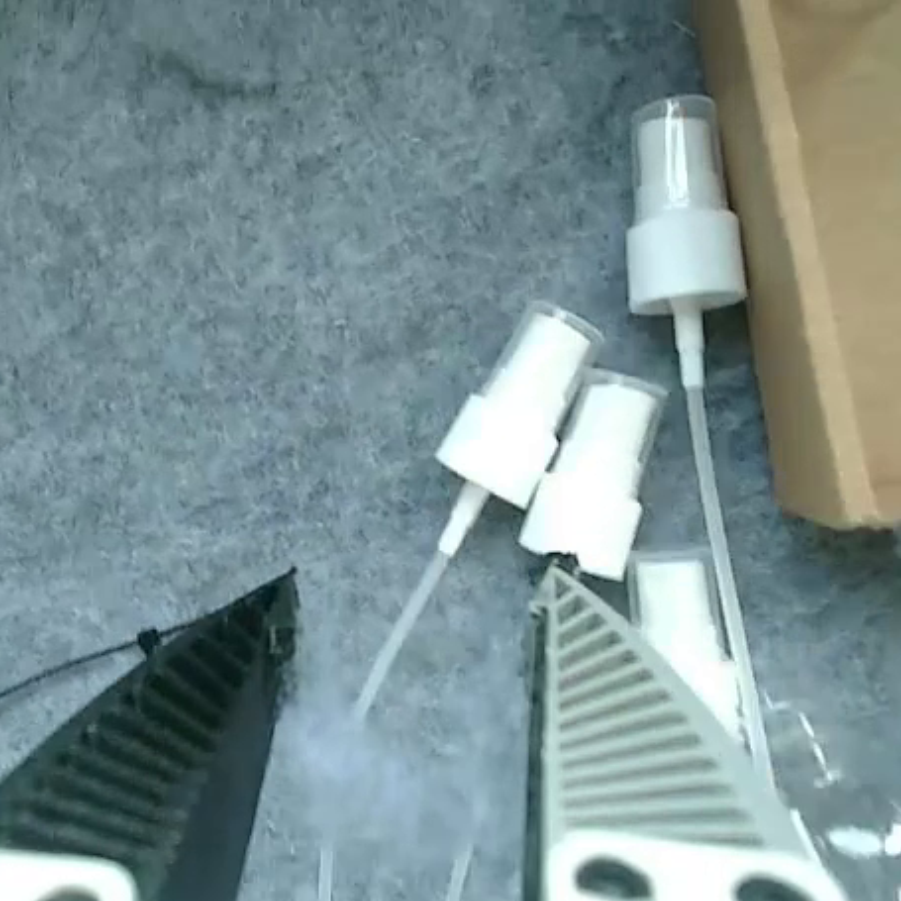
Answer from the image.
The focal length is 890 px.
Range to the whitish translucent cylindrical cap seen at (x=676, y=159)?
18 centimeters
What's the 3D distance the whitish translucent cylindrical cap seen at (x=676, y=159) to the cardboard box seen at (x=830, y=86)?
4 centimeters
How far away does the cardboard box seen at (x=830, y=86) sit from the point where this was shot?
19 centimeters
